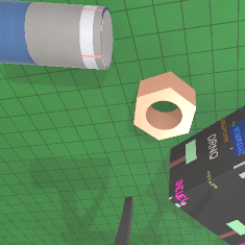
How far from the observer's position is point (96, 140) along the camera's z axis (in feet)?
0.788

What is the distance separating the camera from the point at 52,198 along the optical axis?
11.90 inches

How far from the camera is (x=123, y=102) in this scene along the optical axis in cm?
21.2

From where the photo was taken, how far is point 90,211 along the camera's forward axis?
0.309m

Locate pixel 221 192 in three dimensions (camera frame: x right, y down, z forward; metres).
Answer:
(0.066, 0.046, 0.179)

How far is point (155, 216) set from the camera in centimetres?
30.0

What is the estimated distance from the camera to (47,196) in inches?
11.85

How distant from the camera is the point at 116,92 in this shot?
8.17 inches

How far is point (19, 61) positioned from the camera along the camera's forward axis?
0.169 meters

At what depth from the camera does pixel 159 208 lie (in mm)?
291
